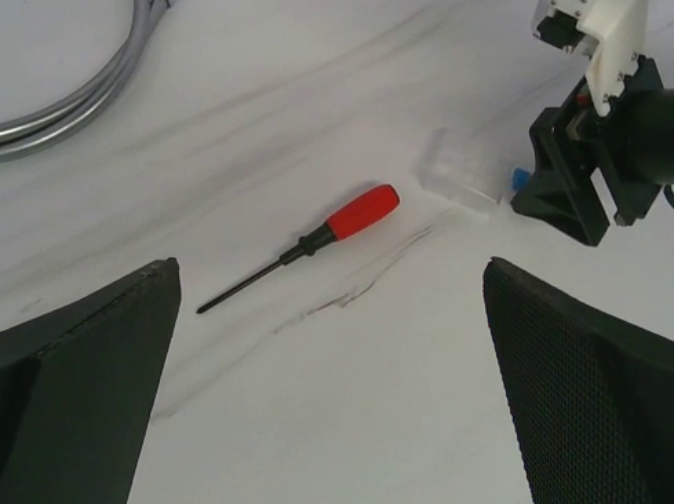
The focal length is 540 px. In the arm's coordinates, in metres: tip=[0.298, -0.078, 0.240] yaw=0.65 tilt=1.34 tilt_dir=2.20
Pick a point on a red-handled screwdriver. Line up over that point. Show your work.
Red-handled screwdriver: at (375, 204)
Going straight down, the gripper lands at: (291, 385)
Offset right in the picture ≈ 0.058 m
Offset up in the picture ≈ 0.124 m
Picture right, in the arm's axes = (cos(yaw), sin(yaw)) = (cos(0.65), sin(0.65)) = (0.796, 0.605)
Picture up, in the arm's axes = (-sin(yaw), cos(yaw)) = (-0.605, 0.796)
Move = offset right · picture right + offset up · picture up = 0.058 · (0.796, 0.605) + 0.124 · (-0.605, 0.796) = (-0.029, 0.134) m
Goal = tip + move = (0.298, -0.078) + (-0.029, 0.134) = (0.269, 0.056) m
Length of the move = √((-0.029)² + 0.134²) = 0.137 m
Lined up before moving (within 0.02 m)? 0.137 ≥ 0.02, so no
